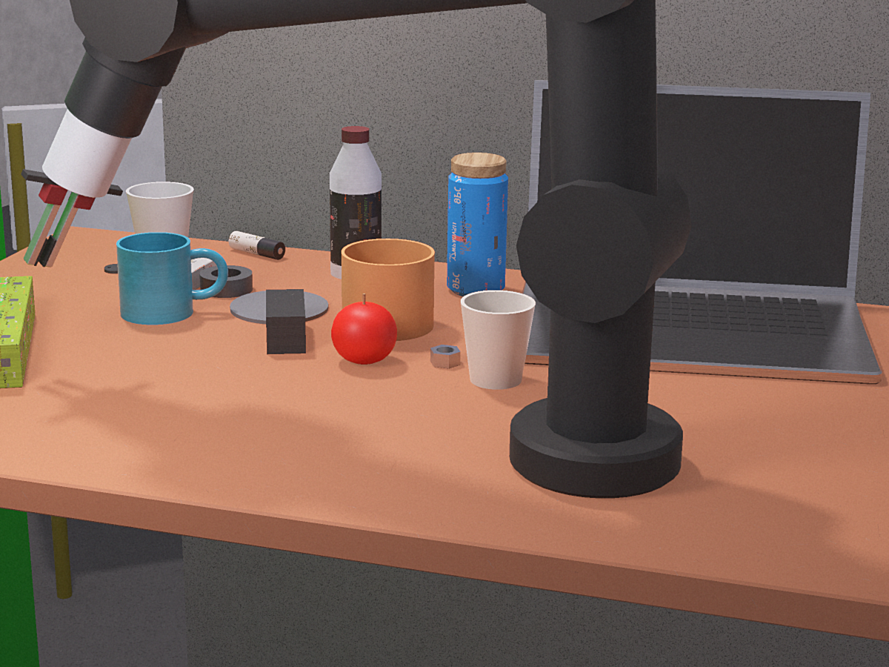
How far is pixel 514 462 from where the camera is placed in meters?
1.24

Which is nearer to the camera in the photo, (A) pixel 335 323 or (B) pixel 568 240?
(B) pixel 568 240

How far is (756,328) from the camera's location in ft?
5.06

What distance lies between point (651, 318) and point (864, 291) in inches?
32.87

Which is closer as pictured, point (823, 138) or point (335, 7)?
point (335, 7)

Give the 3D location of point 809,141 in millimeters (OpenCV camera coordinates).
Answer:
(378, -199, 1627)

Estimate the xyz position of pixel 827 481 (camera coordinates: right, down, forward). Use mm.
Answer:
(302, 117, 1238)

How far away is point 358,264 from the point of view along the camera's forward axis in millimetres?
1512

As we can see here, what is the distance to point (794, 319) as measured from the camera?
5.152 feet

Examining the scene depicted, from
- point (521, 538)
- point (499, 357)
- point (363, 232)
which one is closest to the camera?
point (521, 538)

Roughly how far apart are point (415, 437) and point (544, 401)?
0.11 m

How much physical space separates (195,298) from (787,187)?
623mm

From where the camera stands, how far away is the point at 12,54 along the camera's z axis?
548.5cm

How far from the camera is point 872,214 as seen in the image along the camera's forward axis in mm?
1921

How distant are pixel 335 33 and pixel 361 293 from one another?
2.061ft

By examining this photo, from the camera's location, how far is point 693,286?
166.5 cm

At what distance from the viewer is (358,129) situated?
5.520 ft
